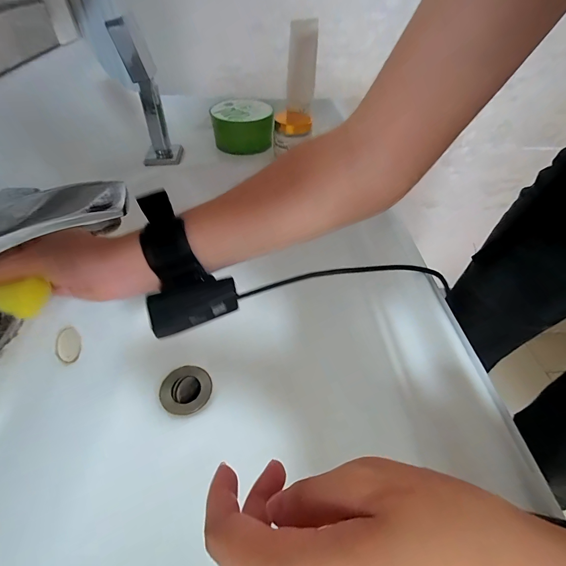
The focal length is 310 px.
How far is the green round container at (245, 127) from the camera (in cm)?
52.9
